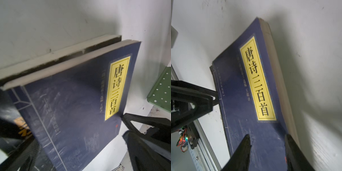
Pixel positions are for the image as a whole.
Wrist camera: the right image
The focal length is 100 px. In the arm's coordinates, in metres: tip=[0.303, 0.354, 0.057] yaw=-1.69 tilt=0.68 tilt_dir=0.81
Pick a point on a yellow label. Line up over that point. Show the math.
Yellow label: at (258, 79)
Where the gripper would land: (275, 130)
Error right in the image ≈ -0.023 m
Error up in the image ≈ 0.055 m
Image right, in the arm's axes = (cos(yaw), sin(yaw)) = (cos(-1.69), sin(-1.69)) = (-0.119, -0.993)
Image up, in the arm's axes = (-sin(yaw), cos(yaw)) = (0.993, -0.119)
Move = error right * image right + error up * image up = -0.023 * (-0.119, -0.993) + 0.055 * (0.993, -0.119) = (0.057, 0.016) m
New position = tip + move = (0.303, 0.354) + (0.057, 0.016) = (0.360, 0.370) m
Length of the move = sqrt(0.057^2 + 0.016^2) = 0.059 m
Already lined up (within 0.02 m)? 0.059 >= 0.02, so no
